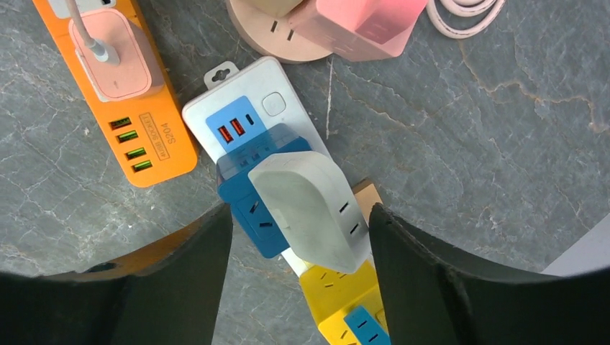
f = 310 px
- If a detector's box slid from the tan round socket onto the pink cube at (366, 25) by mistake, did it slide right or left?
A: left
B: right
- B: right
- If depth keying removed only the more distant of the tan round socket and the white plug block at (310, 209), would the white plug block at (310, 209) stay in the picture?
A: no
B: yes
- B: yes
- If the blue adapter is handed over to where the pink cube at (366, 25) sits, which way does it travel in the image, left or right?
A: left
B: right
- B: right
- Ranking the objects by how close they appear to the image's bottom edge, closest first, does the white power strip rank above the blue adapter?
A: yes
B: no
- B: no
